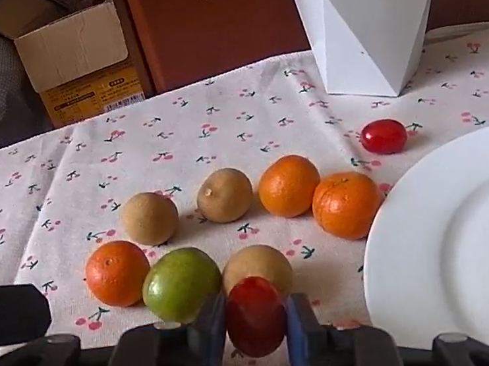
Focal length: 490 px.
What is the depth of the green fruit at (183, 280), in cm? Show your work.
Actual size ≈ 3.2 cm
Edge pixels: (154, 313), (207, 255)
Size in the image = √((207 - 154)² + (313 - 255)²) = 79 px
Distance = focal length × actual size / size in the image = 490 × 3.2 / 79 = 19.8 cm
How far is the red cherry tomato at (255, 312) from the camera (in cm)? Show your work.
Actual size ≈ 2.3 cm
Edge pixels: (255, 276), (255, 357)
Size in the image = 357 - 276 = 81 px
Distance = focal length × actual size / size in the image = 490 × 2.3 / 81 = 13.9 cm
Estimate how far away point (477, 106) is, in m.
0.297
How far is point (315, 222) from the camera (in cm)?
23.8
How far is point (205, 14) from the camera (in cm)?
38.0
